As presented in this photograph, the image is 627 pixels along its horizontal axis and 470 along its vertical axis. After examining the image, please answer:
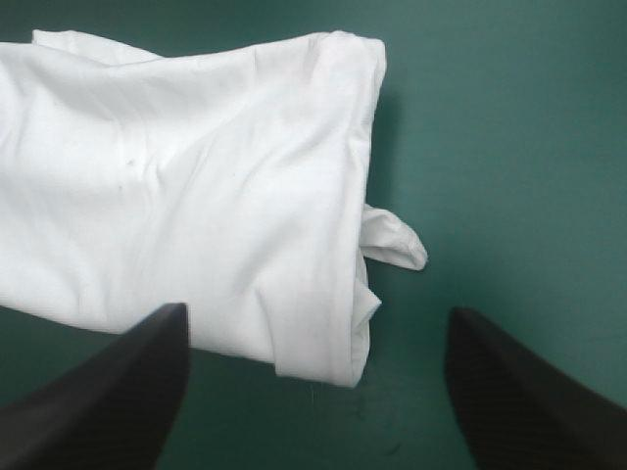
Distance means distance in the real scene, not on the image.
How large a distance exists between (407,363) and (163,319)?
0.16 m

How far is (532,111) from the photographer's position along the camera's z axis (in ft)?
0.77

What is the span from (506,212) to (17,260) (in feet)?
0.93

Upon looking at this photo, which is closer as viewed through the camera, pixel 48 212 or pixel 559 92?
pixel 559 92

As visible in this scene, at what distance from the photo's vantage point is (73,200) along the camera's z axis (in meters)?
0.30

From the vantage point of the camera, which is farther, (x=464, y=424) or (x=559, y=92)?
(x=559, y=92)

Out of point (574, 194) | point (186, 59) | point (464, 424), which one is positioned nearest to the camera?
point (464, 424)

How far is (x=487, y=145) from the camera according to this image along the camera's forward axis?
0.24 meters

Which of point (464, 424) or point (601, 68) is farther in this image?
point (601, 68)

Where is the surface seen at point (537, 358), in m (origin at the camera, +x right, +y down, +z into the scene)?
(0.043, 0.028, 0.094)

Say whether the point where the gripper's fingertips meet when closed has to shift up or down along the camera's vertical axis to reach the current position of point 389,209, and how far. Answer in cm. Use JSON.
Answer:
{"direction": "up", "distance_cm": 3.4}

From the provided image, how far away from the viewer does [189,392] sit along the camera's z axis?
10.19 inches

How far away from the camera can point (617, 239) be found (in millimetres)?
216

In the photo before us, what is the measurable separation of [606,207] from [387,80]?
0.12 metres

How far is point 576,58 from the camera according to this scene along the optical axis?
0.23 meters

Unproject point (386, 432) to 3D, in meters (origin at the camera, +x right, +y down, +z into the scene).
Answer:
(0.035, 0.104, 0.230)

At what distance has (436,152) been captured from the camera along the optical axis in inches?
9.64

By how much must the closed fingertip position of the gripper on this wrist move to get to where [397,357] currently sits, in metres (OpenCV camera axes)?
(0.039, 0.038, 0.111)

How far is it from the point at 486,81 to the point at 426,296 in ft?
0.36

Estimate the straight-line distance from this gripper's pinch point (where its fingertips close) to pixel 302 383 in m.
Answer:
0.13

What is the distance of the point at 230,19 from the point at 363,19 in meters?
0.08

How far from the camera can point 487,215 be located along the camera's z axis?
0.23m

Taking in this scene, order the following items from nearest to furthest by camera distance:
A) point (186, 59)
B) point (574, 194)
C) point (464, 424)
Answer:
point (464, 424)
point (574, 194)
point (186, 59)

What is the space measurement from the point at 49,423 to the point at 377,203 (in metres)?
0.20

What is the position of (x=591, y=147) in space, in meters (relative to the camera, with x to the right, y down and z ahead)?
(0.129, -0.030, 0.226)

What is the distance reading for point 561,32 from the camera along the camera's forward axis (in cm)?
23.9

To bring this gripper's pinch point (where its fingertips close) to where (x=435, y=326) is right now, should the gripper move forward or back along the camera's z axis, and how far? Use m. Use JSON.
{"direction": "forward", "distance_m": 0.110}
